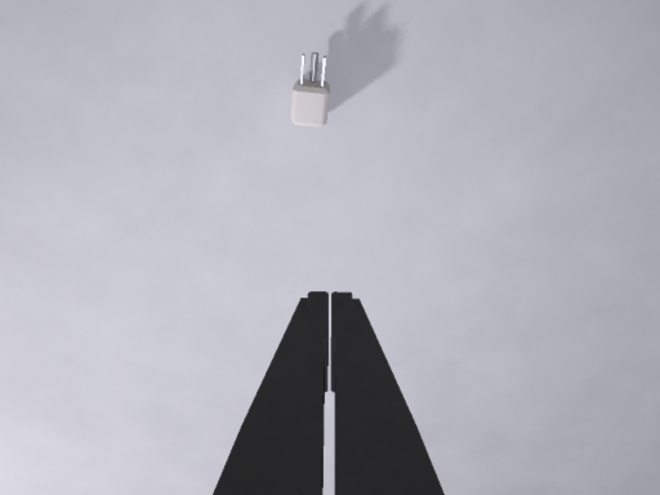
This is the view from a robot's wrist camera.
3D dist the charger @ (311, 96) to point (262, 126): 53mm
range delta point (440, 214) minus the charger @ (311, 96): 69mm
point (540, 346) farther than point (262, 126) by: 95mm
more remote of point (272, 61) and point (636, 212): point (636, 212)
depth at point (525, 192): 346mm
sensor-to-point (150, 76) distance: 309mm
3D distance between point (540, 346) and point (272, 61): 326mm
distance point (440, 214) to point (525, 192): 62mm
